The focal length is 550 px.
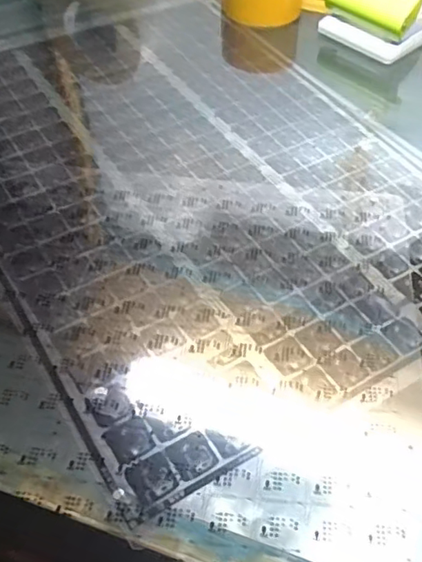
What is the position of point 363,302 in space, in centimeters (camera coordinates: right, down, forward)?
(10.7, 1.5, 38.2)

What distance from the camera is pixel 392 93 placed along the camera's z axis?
0.66 metres

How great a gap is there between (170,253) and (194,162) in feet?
0.37

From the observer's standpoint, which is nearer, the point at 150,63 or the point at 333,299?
the point at 333,299

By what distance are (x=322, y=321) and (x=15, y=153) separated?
30.8 centimetres

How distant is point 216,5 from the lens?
68.8cm

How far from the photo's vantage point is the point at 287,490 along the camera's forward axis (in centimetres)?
29.1

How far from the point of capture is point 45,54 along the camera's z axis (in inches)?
24.16

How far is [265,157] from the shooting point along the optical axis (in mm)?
493

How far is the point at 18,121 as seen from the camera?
1.771 ft

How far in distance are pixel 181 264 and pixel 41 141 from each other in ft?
0.65

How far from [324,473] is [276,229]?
20.1 cm

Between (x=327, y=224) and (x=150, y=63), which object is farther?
(x=150, y=63)

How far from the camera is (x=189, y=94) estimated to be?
56.0 centimetres

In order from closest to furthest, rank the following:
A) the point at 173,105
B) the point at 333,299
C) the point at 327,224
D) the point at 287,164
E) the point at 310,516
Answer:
the point at 310,516
the point at 333,299
the point at 327,224
the point at 287,164
the point at 173,105

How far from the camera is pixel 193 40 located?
0.63m

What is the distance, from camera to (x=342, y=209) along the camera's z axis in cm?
44.6

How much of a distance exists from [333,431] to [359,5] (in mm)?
480

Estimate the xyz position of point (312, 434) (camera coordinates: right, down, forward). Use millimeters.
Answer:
(59, 90, 313)

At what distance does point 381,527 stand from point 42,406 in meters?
0.20

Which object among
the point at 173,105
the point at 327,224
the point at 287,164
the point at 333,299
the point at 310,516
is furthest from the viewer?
the point at 173,105

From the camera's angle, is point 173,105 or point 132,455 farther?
point 173,105

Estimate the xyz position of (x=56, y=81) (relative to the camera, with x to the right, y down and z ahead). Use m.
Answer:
(-0.151, -0.195, 0.581)
